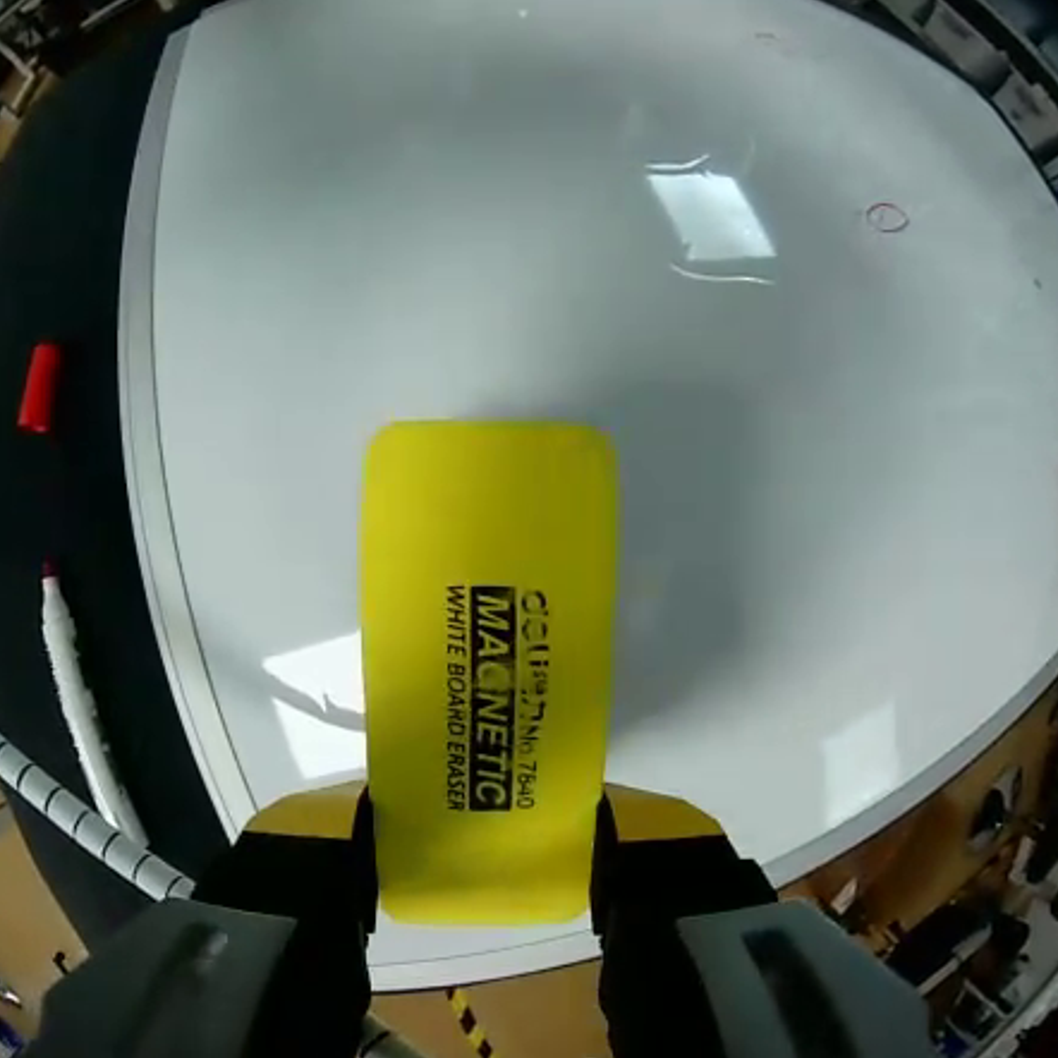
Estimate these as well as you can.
<question>The yellow eraser at pixel [489, 518]: how wide?</question>
<answer>Somewhere near 1.7in.</answer>
<question>What's the depth to the yellow eraser at pixel [489, 518]?</question>
<answer>Looks like 3.3in.</answer>
